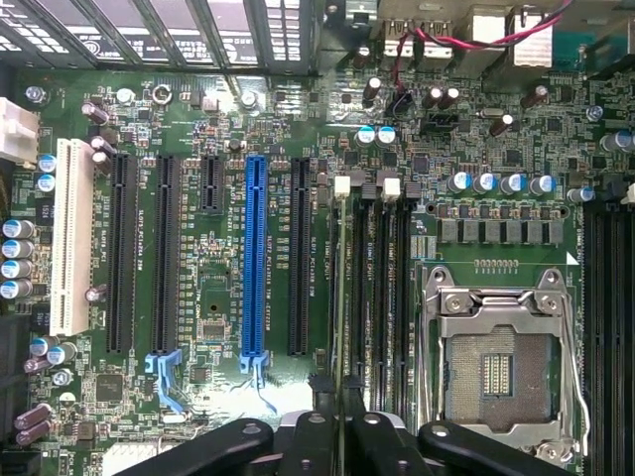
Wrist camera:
From where the picture was taken, the white latch @ (342, 184) is about 17 centimetres away.
The open processor socket @ (496, 372) lies at roughly 19 centimetres from the camera.
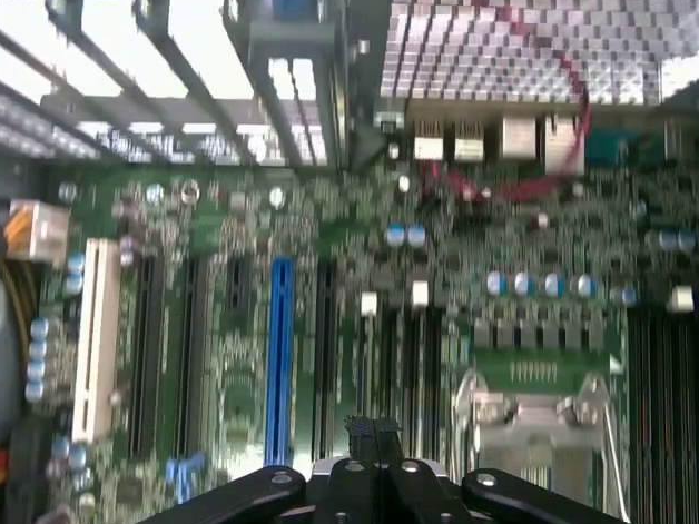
From where the picture was taken, the processor socket @ (530, 415) is about 19 centimetres away.
The point at (603, 502) lies at roughly 19 centimetres from the camera.
